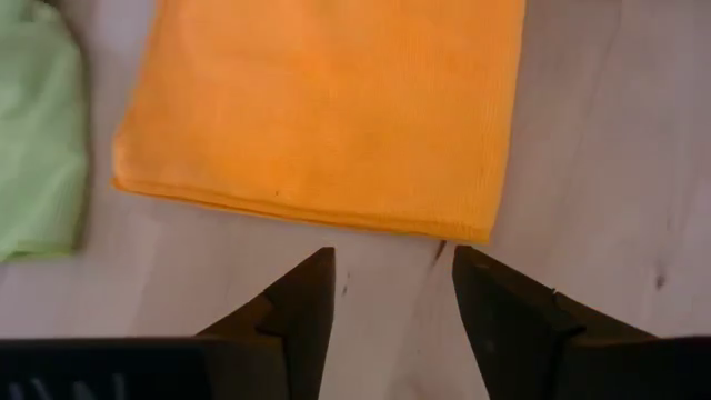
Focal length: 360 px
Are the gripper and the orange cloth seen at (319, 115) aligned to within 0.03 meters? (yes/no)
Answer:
No
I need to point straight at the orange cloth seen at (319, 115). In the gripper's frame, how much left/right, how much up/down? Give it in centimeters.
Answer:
The sideways and vertical offset from the gripper's axis to the orange cloth seen at (319, 115) is 3.0 centimeters left and 3.6 centimeters up.
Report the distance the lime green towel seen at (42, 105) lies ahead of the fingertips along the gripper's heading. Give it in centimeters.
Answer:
About 11.2 centimeters along the axis.
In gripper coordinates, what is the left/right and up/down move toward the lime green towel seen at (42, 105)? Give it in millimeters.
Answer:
It's 190 millimeters left and 39 millimeters up in the gripper's frame.
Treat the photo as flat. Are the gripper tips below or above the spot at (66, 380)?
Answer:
The gripper tips appear above the spot at (66, 380) in the photo.
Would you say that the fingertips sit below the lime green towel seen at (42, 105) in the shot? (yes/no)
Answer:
Yes.
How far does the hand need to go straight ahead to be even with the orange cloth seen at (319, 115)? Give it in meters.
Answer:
That'd be 0.086 meters.
